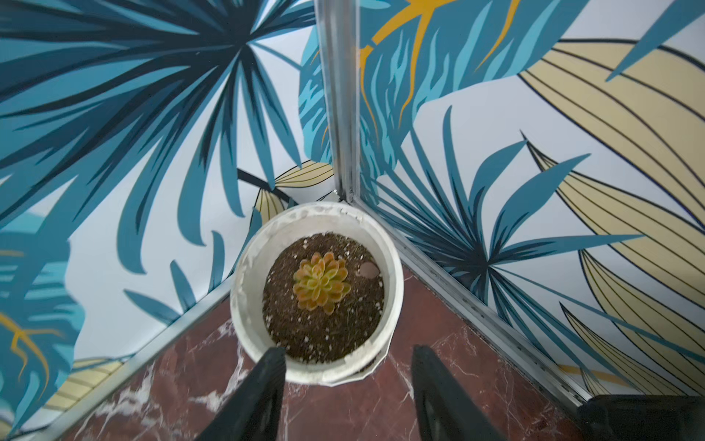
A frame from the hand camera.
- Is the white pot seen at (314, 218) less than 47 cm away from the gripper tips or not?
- Yep.
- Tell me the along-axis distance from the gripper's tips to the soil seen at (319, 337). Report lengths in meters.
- Estimated 0.117 m.
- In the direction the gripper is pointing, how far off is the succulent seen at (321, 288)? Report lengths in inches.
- Around 5.8 in forward.
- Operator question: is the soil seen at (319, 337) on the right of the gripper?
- Nope.
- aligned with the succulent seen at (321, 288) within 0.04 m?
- Nope.
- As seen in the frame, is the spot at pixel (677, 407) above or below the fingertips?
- The spot at pixel (677, 407) appears below the fingertips in the frame.
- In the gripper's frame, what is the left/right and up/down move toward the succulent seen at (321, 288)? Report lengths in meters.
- Aligning the claw with the succulent seen at (321, 288) in the end effector's frame takes 0.029 m left and 0.098 m down.
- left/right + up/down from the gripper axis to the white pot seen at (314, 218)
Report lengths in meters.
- The gripper should go 0.041 m left and 0.046 m down.
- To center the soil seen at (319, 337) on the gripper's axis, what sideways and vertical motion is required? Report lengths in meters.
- To line the gripper up with the soil seen at (319, 337) in its own frame, it should move 0.030 m left and 0.133 m down.
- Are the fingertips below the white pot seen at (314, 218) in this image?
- Yep.
